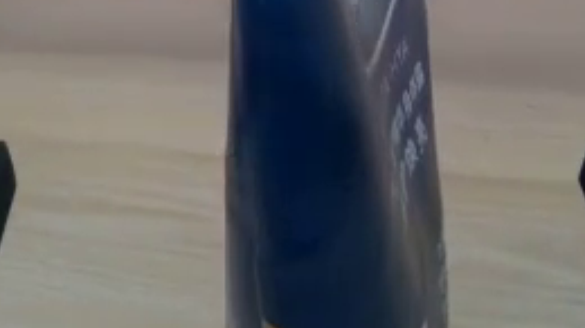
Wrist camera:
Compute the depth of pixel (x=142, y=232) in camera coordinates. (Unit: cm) 31.9 centimetres, roughly.
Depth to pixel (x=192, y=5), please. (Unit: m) Somewhere near 0.502 metres.
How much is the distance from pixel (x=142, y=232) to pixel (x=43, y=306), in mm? 54 millimetres
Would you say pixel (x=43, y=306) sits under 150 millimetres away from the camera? Nope.
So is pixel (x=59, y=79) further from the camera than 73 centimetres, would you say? Nope.
